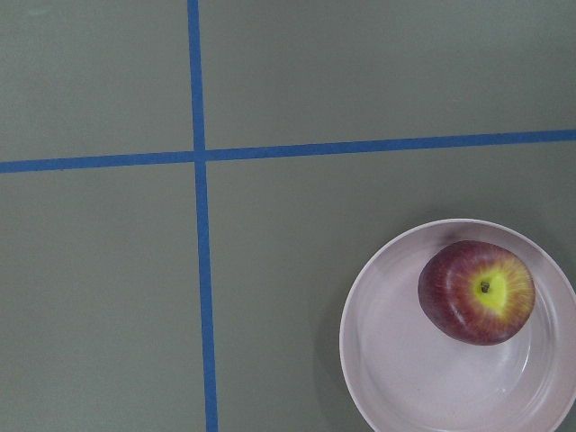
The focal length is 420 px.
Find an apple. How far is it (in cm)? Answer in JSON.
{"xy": [477, 292], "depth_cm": 29.7}
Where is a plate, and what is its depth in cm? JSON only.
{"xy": [415, 380], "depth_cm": 35.5}
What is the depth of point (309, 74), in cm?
38.1
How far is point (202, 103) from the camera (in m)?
0.38
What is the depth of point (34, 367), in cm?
36.8
